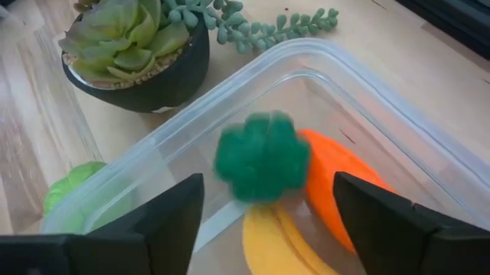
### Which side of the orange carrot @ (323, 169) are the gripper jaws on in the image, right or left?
left

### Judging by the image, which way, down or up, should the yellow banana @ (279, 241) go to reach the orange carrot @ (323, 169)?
up

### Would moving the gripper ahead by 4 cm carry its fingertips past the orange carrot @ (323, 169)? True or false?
True.

